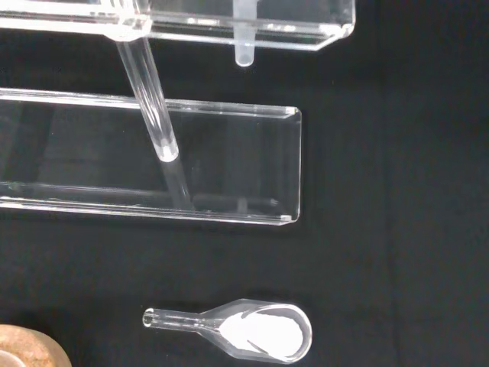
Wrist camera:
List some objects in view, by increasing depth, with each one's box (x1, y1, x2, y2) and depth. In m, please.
1. translucent plastic tube: [233, 0, 257, 67], 0.176 m
2. translucent plastic tube: [118, 38, 179, 162], 0.240 m
3. round cork ring: [0, 325, 72, 367], 0.269 m
4. white powder: [219, 312, 303, 359], 0.295 m
5. glass weighing funnel: [143, 299, 313, 364], 0.296 m
6. glass weighing funnel: [0, 0, 355, 225], 0.354 m

